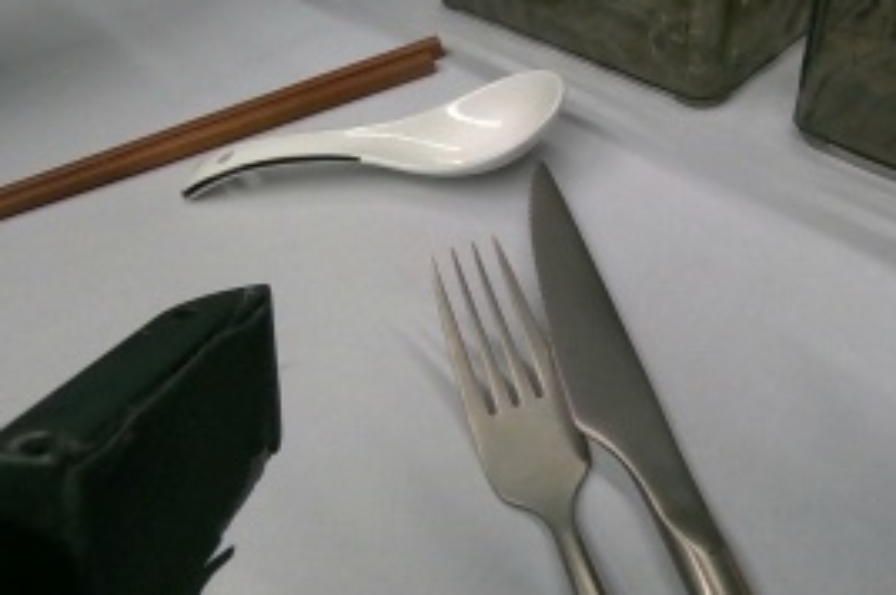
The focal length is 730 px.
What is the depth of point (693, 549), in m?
0.139
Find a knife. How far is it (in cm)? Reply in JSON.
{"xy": [616, 412], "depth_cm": 16.2}
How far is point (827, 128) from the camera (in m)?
0.215
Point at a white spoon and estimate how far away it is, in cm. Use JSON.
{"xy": [456, 142], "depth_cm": 22.8}
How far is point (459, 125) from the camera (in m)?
0.231
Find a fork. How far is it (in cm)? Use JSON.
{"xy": [529, 442], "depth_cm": 16.2}
